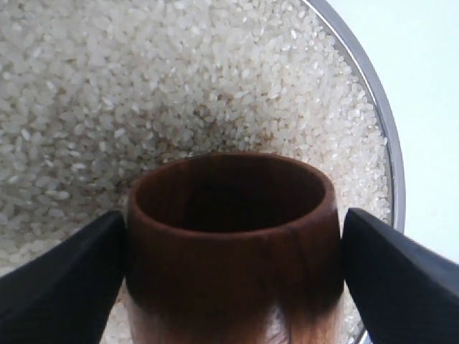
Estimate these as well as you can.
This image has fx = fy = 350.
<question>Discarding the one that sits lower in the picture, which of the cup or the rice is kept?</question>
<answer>The rice</answer>
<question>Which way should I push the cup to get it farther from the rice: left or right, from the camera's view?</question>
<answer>Right</answer>
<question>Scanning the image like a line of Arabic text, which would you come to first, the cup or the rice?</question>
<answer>The cup</answer>
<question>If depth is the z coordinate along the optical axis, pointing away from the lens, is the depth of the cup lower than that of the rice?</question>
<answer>Yes</answer>
